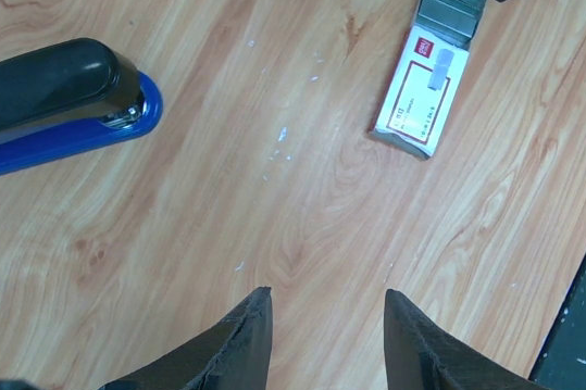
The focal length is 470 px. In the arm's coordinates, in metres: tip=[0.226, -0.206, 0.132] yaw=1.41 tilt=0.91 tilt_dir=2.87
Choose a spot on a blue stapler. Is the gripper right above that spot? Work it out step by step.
Blue stapler: at (62, 101)
Where the gripper would land: (293, 276)
Gap right in the picture ≈ -0.103 m
Gap up in the picture ≈ 0.075 m
Picture right, in the arm's axes = (cos(yaw), sin(yaw)) = (cos(1.41), sin(1.41)) = (0.160, 0.987)
Picture up, in the arm's axes = (-sin(yaw), cos(yaw)) = (-0.987, 0.160)
Move = gap right × picture right + gap up × picture up = -0.103 × (0.160, 0.987) + 0.075 × (-0.987, 0.160) = (-0.091, -0.090) m
Target = tip + move = (0.226, -0.206) + (-0.091, -0.090) = (0.135, -0.296) m
Length of the move = √((-0.091)² + (-0.090)²) = 0.128 m
Lined up (within 0.02 m)? 0.128 ≥ 0.02, so no
